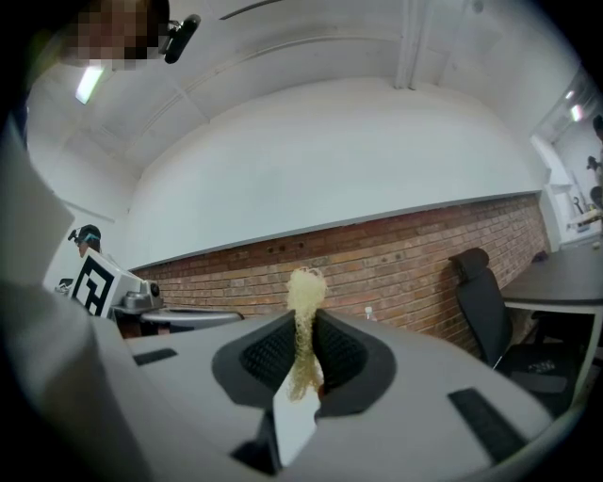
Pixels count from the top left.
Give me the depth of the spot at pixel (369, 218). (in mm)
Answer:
708 mm
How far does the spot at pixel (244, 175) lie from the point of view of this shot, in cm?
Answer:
87.2 cm
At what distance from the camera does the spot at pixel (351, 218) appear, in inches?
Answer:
26.7 in
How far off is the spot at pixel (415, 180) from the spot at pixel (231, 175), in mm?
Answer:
1188 mm
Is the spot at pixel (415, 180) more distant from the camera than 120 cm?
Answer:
no
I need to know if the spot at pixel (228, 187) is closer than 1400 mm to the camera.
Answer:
yes
